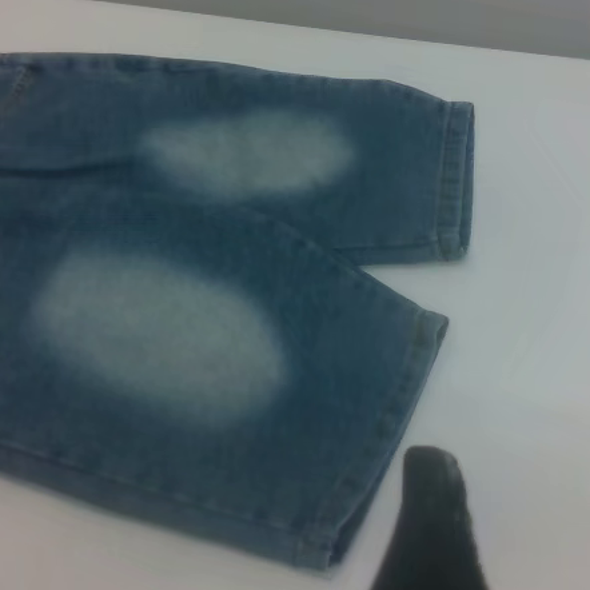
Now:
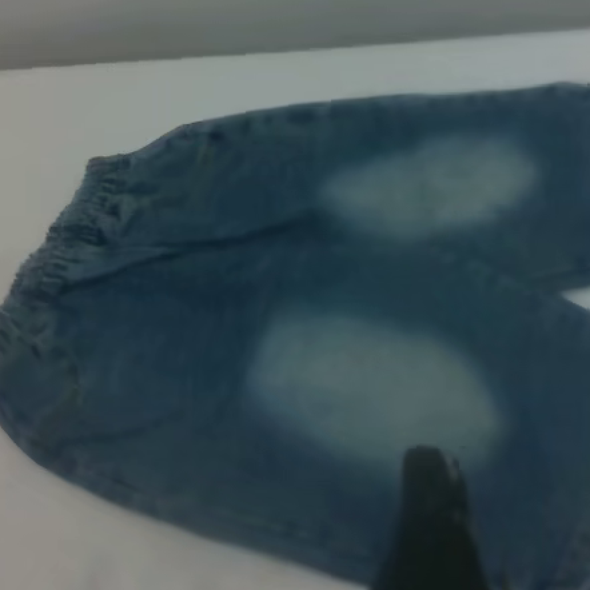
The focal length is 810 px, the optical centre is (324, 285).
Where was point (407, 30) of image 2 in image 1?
[251, 11]
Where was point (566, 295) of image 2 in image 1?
[363, 268]
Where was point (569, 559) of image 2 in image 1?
[330, 501]
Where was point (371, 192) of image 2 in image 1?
[193, 149]
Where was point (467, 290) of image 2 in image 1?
[273, 250]
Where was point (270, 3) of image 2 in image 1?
out of view
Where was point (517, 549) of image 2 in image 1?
[284, 488]
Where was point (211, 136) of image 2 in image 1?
[30, 69]
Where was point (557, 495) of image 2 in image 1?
[328, 442]
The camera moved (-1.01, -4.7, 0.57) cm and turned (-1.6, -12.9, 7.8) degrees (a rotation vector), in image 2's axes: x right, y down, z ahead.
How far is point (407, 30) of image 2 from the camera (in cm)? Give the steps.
Same point in image 1: (251, 11)
Lens distortion: small
With the camera's turn undone = (251, 11) rotated by (1.6, 12.9, -7.8) degrees = (395, -14)
Shift in y = -14 - 30 = -44 px
Pixels from centre = -14 - 285 = -299 px
Depth = (focal length · move down - pixels from centre · move ahead) / shift = (810 · (-4.7) - (-299) · 0.57) / (-44) = (-3807 - (-170.43)) / (-44) = -3636.57 / (-44) = 82.6 cm
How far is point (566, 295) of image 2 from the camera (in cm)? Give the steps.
Same point in image 1: (363, 268)
Lens distortion: small
With the camera's turn undone = (363, 268) rotated by (1.6, 12.9, -7.8) degrees = (546, 226)
Shift in y = 226 - 295 = -69 px
Pixels from centre = 226 - 285 = -59 px
Depth = (focal length · move down - pixels from centre · move ahead) / shift = (810 · (-4.7) - (-59) · 0.57) / (-69) = (-3807 - (-33.63)) / (-69) = -3773.37 / (-69) = 54.7 cm
